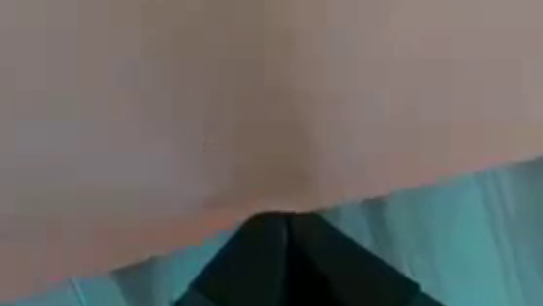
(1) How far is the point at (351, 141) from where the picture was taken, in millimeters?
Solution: 111 millimeters from the camera.
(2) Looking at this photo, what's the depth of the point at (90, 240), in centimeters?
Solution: Around 10.6 centimeters.
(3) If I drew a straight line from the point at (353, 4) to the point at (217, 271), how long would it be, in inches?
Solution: Straight line: 2.1 inches.
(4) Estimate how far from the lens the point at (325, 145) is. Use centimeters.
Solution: About 11.1 centimeters from the camera.
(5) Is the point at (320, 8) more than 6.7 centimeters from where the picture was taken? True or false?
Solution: True
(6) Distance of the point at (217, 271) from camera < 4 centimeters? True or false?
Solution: False
